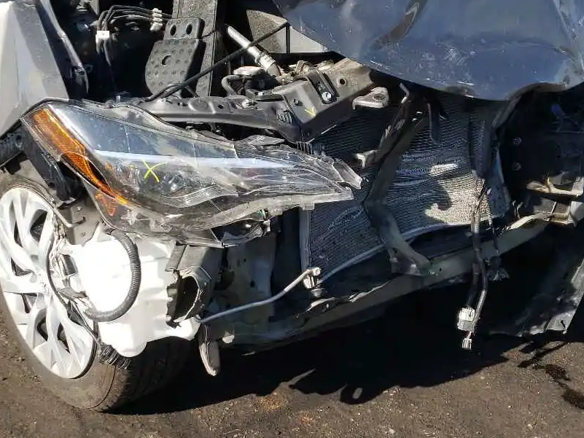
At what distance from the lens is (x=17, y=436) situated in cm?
295

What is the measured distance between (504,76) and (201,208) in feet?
3.25

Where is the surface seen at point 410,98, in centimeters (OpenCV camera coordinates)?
(34, -35, 271)

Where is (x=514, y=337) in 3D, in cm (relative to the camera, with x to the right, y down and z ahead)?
(83, 44, 355)

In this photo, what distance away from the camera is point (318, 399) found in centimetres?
314

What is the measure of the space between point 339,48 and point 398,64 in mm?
167

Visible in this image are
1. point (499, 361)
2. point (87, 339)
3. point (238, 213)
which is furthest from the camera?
point (499, 361)

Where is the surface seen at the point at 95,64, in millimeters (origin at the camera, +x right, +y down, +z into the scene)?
(-579, -457, 2792)

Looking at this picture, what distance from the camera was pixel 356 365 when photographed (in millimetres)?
3341

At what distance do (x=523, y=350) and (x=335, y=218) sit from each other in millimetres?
1083

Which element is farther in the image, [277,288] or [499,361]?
[499,361]

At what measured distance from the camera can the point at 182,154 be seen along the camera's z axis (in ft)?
7.76

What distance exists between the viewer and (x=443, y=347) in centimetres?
345

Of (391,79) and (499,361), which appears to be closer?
(391,79)

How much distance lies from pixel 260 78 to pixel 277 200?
565 mm

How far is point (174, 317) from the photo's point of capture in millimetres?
2441

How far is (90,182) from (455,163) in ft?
3.99

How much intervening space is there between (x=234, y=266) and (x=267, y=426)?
71 cm

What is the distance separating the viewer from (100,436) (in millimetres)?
2946

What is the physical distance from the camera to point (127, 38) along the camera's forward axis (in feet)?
9.49

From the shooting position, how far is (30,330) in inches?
122

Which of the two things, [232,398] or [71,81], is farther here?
[232,398]

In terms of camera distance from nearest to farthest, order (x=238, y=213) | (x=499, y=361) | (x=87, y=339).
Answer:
(x=238, y=213), (x=87, y=339), (x=499, y=361)
